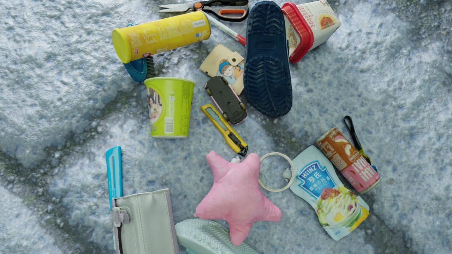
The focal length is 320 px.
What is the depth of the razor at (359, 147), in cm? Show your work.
Edge pixels: (348, 115), (376, 172)
Actual span parallel to the image plane: about 14.4 cm
Span in pixels = sqrt((376 - 348)^2 + (172 - 115)^2) = 64 px
Distance from the camera = focal length * actual span / span in pixels = 320 * 14.4 / 64 = 72.0 cm
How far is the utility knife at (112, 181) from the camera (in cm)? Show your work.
Edge pixels: (107, 150), (111, 210)
Actual span parallel to the image plane: about 12.9 cm
Span in pixels = sqrt((111 - 107)^2 + (210 - 150)^2) = 60 px
Distance from the camera = focal length * actual span / span in pixels = 320 * 12.9 / 60 = 68.8 cm
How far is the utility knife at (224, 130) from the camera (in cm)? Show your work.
Edge pixels: (202, 105), (246, 154)
Actual span parallel to the image plane: about 15.0 cm
Span in pixels = sqrt((246 - 202)^2 + (154 - 105)^2) = 66 px
Distance from the camera = focal length * actual span / span in pixels = 320 * 15.0 / 66 = 72.7 cm
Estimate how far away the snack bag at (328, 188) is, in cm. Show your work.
Edge pixels: (295, 157), (356, 227)
Actual span parallel to the image plane: about 20.3 cm
Span in pixels = sqrt((356 - 295)^2 + (227 - 157)^2) = 93 px
Distance from the camera = focal length * actual span / span in pixels = 320 * 20.3 / 93 = 69.8 cm
